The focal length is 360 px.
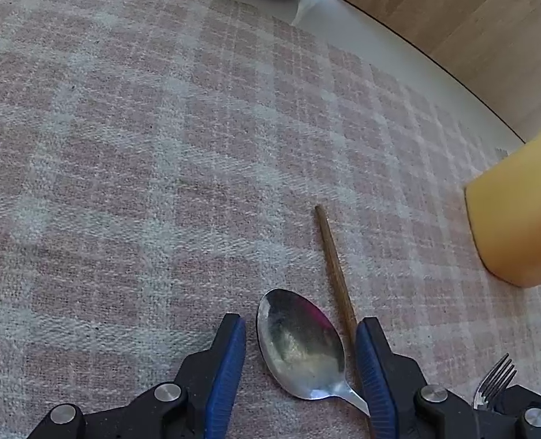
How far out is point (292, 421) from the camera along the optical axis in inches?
4.74

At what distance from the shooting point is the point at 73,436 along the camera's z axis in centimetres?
5.8

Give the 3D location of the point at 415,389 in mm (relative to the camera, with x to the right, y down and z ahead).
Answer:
(36, 43, 77)

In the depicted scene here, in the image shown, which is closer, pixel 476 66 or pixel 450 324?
pixel 450 324

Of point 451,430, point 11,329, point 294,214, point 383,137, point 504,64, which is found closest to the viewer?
point 451,430

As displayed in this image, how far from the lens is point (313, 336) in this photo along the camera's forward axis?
0.130m

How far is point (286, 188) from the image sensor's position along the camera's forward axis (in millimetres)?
169

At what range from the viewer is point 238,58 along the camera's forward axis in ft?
0.631

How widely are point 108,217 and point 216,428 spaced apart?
0.081 meters

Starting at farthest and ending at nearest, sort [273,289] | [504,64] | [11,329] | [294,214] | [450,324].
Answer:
1. [504,64]
2. [450,324]
3. [294,214]
4. [273,289]
5. [11,329]

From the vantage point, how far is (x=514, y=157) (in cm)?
23.6

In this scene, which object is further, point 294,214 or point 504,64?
point 504,64

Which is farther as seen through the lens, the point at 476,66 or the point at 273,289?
the point at 476,66

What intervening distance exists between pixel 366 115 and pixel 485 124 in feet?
1.051

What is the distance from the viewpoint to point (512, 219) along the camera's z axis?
0.731 ft

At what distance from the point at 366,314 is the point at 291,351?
5.4 cm

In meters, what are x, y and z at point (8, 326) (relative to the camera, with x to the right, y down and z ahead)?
(-0.083, 0.032, 0.086)

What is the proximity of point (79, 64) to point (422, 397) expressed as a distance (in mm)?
180

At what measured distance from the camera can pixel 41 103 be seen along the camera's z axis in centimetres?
11.9

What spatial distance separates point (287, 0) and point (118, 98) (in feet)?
0.659

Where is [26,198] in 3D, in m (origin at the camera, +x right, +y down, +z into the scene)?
(-0.086, -0.008, 0.104)

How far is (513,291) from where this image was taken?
26.5cm

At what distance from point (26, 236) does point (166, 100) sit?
3.44 inches
